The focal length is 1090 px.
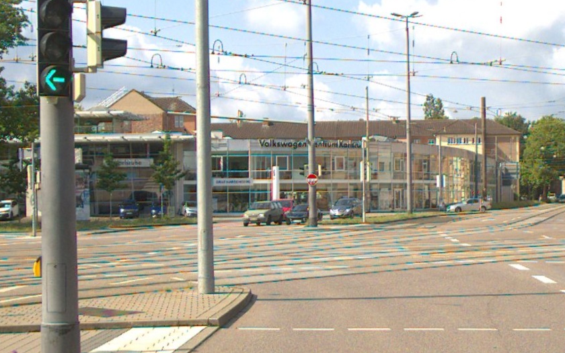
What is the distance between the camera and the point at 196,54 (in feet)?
55.1

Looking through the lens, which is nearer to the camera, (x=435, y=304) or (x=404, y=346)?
(x=404, y=346)

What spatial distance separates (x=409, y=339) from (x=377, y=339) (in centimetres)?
38

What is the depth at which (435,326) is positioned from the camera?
1384 centimetres

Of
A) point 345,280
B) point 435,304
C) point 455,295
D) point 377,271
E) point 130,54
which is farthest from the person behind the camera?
point 377,271

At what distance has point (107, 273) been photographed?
24077 millimetres

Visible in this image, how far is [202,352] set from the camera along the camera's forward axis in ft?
36.8

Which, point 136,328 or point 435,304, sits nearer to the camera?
point 136,328

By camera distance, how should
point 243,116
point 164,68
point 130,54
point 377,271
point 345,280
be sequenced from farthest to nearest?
point 243,116, point 164,68, point 377,271, point 345,280, point 130,54

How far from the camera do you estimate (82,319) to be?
13715 millimetres

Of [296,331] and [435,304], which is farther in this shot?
[435,304]

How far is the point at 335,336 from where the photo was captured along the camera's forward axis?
12677 millimetres

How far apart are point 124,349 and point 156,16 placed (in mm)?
16847

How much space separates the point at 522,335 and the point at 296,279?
8.80m

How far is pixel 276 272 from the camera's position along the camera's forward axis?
76.6 feet

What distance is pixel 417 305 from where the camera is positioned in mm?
16468

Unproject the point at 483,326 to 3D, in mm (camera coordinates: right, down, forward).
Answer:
(2565, 1829, 13718)

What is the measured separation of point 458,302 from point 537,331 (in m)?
3.74

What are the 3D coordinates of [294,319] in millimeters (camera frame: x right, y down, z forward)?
(169, 1822, 14509)

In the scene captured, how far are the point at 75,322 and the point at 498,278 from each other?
1051cm

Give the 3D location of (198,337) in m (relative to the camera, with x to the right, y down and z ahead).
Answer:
(-0.94, 1.73, 12.26)

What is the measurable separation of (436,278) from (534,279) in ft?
6.35

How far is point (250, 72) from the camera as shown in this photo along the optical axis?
112 feet
